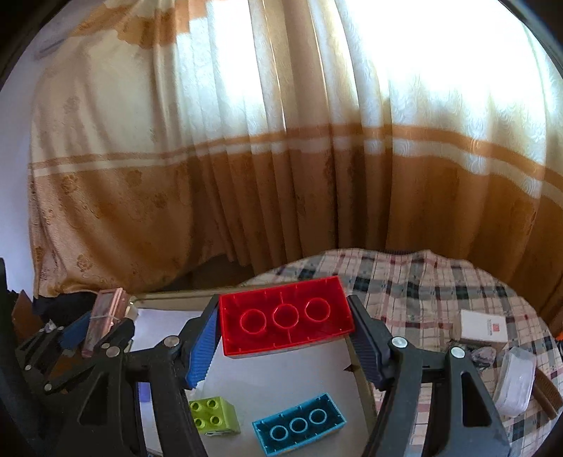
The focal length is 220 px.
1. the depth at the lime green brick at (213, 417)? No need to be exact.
12 cm
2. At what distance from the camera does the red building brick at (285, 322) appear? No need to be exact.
10 cm
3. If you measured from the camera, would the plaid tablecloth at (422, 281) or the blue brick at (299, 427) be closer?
the blue brick
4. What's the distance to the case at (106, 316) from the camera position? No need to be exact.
13 cm
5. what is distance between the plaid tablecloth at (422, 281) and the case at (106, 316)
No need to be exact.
37 cm
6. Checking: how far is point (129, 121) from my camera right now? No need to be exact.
67 cm
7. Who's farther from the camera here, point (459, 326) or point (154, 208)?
point (154, 208)
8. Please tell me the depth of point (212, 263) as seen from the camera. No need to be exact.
132 cm
